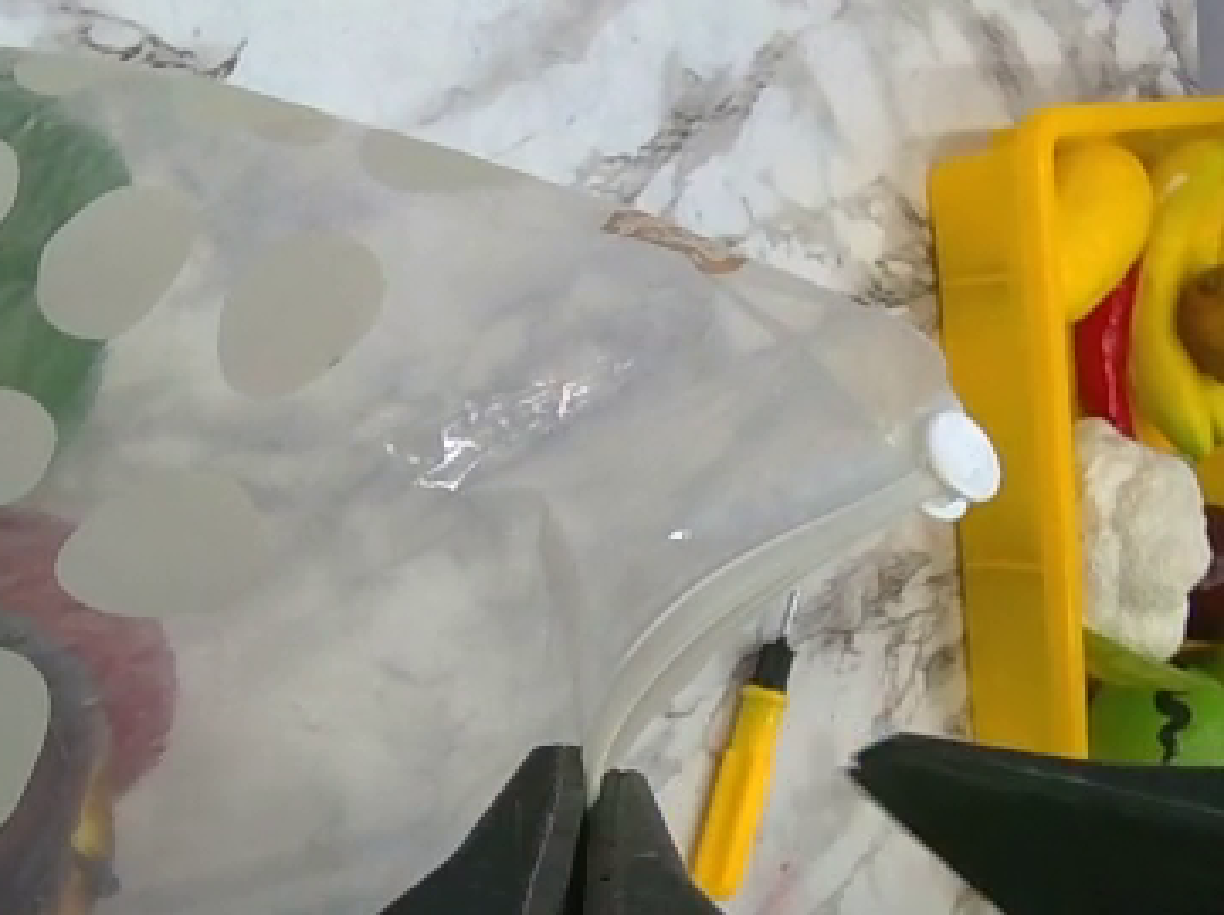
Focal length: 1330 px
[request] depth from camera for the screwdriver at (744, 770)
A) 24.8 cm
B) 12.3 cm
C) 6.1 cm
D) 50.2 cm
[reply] D
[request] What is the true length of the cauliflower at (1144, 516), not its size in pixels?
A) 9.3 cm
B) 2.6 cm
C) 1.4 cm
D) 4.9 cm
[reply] A
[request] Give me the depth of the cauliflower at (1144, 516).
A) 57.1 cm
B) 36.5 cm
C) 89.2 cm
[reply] A
